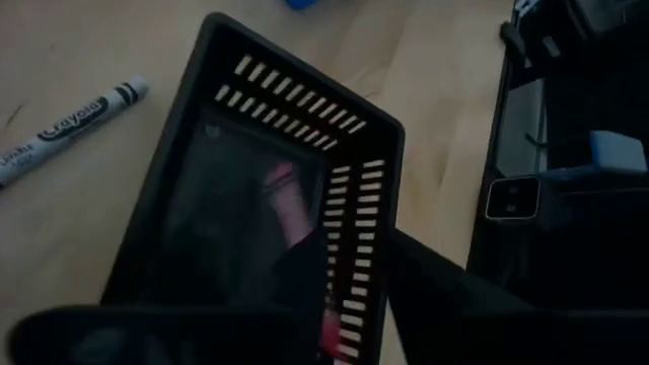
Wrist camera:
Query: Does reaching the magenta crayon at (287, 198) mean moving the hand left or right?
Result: Left.
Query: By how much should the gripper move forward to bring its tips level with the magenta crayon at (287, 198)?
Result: Approximately 8.1 centimeters.
